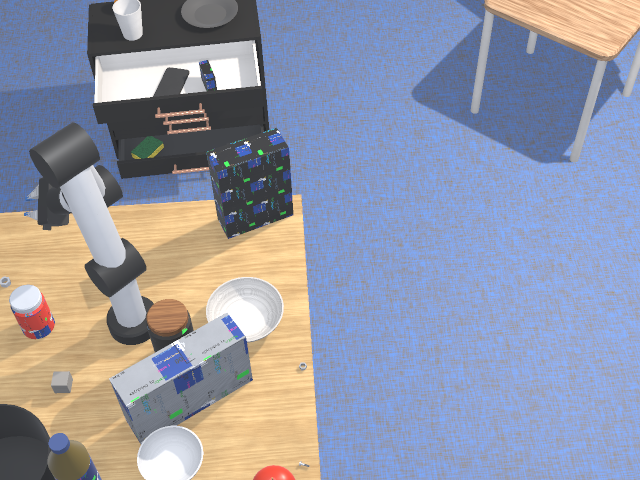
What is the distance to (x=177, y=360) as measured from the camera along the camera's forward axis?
1570mm

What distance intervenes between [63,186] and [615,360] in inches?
66.81

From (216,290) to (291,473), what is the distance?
414mm

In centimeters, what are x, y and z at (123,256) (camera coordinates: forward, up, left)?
(161.5, -2.9, 34.3)

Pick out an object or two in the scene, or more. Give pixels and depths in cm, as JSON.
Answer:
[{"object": "jar", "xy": [31, 312], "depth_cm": 171.4}, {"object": "box", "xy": [251, 182], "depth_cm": 182.1}]

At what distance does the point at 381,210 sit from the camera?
291.5 centimetres

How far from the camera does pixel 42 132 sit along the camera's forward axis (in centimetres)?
315.5

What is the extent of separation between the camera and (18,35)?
3.469 meters

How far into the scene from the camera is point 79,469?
146.6cm

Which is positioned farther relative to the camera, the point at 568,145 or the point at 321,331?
the point at 568,145

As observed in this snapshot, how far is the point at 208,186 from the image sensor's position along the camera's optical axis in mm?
2991

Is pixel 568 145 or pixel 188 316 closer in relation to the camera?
pixel 188 316

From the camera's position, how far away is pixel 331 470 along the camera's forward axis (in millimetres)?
2388

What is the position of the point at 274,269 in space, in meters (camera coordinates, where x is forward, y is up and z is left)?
(1.872, -0.060, 0.092)

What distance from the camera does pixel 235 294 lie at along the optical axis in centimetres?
182.1

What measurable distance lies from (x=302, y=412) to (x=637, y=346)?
51.28 inches

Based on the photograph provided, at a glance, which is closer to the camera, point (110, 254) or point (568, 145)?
point (110, 254)

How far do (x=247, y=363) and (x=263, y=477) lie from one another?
221mm
